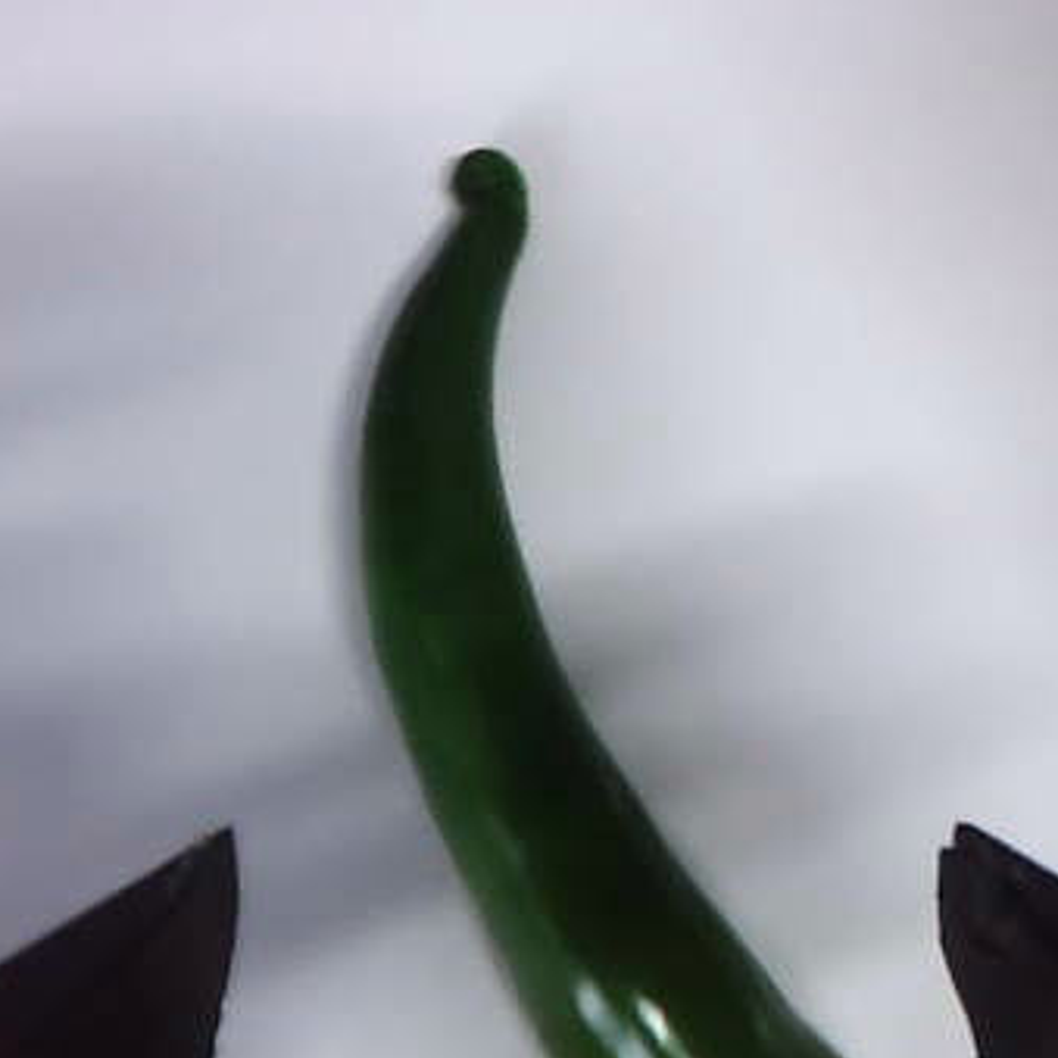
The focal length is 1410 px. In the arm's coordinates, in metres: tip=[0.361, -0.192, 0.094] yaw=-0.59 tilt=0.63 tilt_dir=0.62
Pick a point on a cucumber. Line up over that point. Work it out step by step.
Cucumber: pixel (510, 688)
Where the gripper would land: (504, 888)
Error right in the image ≈ 0.001 m
Error up in the image ≈ 0.025 m
Image right, in the arm's axes = (cos(yaw), sin(yaw)) = (cos(-0.59), sin(-0.59)) = (0.831, -0.556)
Image up, in the arm's axes = (-sin(yaw), cos(yaw)) = (0.556, 0.831)
Move = error right * image right + error up * image up = 0.001 * (0.831, -0.556) + 0.025 * (0.556, 0.831) = (0.015, 0.020) m
Target = tip + move = (0.361, -0.192) + (0.015, 0.020) = (0.376, -0.172) m
Distance to move = sqrt(0.015^2 + 0.020^2) = 0.025 m
Lined up before the move (within 0.02 m)? 0.025 >= 0.02, so no
